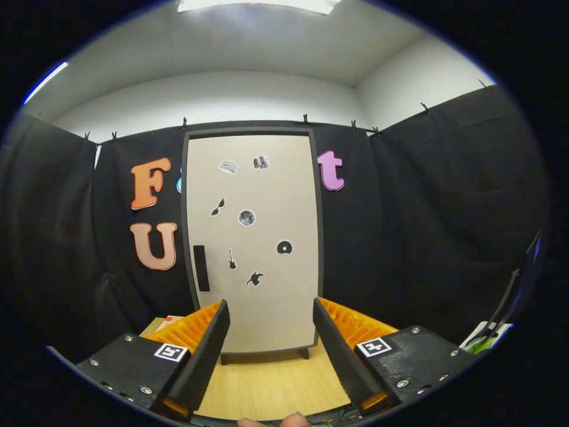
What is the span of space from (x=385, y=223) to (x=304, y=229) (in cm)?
85.1

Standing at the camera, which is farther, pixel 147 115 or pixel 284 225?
pixel 147 115

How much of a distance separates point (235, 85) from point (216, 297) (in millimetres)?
1569

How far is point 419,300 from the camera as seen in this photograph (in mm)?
801

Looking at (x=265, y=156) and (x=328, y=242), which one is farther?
(x=328, y=242)

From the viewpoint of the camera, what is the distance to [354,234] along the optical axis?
3.531 ft

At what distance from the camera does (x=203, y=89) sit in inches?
42.08

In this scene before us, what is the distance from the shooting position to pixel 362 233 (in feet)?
3.563

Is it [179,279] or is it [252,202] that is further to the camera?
[179,279]

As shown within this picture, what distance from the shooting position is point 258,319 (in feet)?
1.379

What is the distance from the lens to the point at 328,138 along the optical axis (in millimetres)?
1107

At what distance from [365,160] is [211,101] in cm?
113.8

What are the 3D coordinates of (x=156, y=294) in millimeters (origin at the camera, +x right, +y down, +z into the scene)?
(-672, 492, 779)

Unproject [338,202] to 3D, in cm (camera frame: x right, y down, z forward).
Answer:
(30.5, -7.2, 107.2)

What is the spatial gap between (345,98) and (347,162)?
903 millimetres

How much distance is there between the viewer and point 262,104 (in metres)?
1.171

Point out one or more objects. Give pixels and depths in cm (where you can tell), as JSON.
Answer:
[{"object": "shoe cabinet", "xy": [252, 237], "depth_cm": 43.3}, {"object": "wooden counter", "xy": [271, 385]}, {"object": "black handle", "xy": [201, 268]}]

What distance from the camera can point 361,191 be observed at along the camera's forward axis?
43.65 inches
